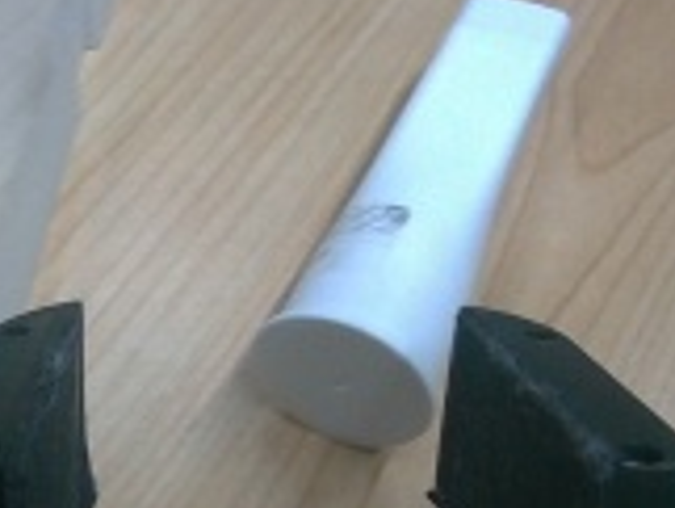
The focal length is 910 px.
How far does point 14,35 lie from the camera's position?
0.19 metres

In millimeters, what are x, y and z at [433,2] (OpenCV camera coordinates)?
(20, -55, 214)

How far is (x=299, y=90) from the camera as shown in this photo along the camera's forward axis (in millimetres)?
190

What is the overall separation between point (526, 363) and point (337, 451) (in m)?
0.06

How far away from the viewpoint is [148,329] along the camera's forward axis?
0.15 meters

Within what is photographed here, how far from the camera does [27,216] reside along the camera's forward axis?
16.1 centimetres

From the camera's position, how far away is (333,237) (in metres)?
0.14

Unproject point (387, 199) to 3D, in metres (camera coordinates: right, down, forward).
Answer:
(0.007, -0.008, 0.139)

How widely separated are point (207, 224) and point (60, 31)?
64mm

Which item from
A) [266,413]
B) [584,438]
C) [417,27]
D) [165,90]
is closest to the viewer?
[584,438]

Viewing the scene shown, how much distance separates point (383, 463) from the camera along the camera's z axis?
13.7 cm

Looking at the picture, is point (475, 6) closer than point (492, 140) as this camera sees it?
No

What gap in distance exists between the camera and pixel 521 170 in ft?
0.60

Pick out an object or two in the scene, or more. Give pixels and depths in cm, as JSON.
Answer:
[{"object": "white tube", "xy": [417, 228], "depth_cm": 13.5}]

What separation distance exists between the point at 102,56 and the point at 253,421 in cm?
9.3

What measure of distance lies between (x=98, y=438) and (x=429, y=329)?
0.05m

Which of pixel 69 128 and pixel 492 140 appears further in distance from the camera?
pixel 69 128

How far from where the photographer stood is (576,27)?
0.21 meters
